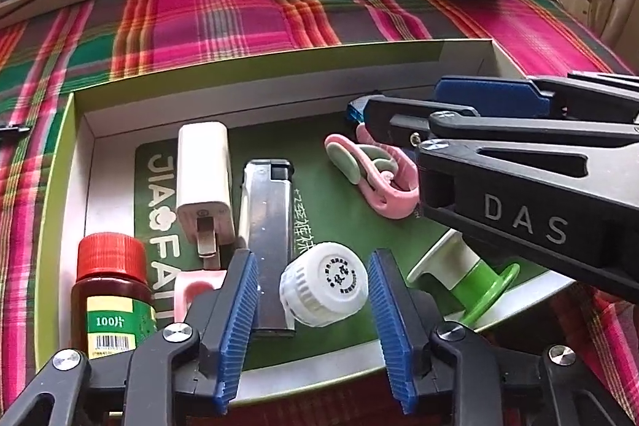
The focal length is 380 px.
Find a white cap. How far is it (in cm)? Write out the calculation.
Location: (325, 284)
Edges: (309, 248), (336, 322)
Span in pixels = √((336 - 309)² + (322 - 248)²) = 79 px
True span ≈ 2.6 cm
Distance = focal length × true span / span in pixels = 380 × 2.6 / 79 = 12.5 cm
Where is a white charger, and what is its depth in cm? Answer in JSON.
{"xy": [205, 175], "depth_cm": 13.3}
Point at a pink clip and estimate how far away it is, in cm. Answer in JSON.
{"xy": [382, 175], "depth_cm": 15.8}
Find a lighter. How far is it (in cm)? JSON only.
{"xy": [268, 231], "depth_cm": 14.6}
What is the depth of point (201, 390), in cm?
6.5
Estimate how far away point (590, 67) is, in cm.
27.8
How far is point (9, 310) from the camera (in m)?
0.12
